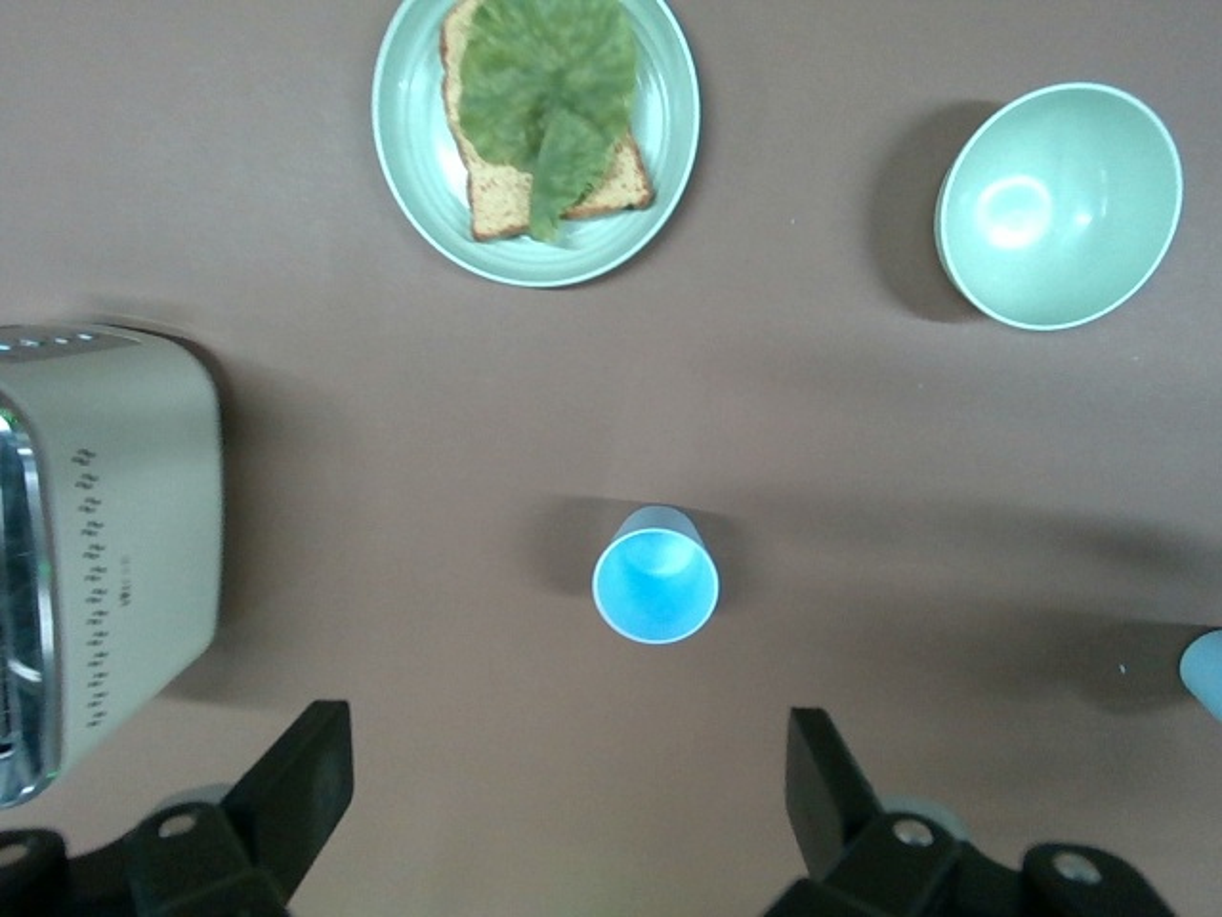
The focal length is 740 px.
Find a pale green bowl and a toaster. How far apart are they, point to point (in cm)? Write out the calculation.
Pale green bowl: at (1062, 195), depth: about 45.7 cm
Toaster: at (107, 409), depth: about 40.7 cm
Offset across the image: about 57.7 cm
Depth offset = 45.7 - 40.7 = 5.0 cm
Total distance = sqrt(offset across the image^2 + depth offset^2) = sqrt(57.7^2 + 5.0^2) = 57.9 cm
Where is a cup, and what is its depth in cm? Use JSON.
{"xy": [655, 574], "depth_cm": 53.9}
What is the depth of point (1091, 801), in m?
0.58
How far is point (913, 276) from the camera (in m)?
0.49
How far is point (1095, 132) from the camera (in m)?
0.43
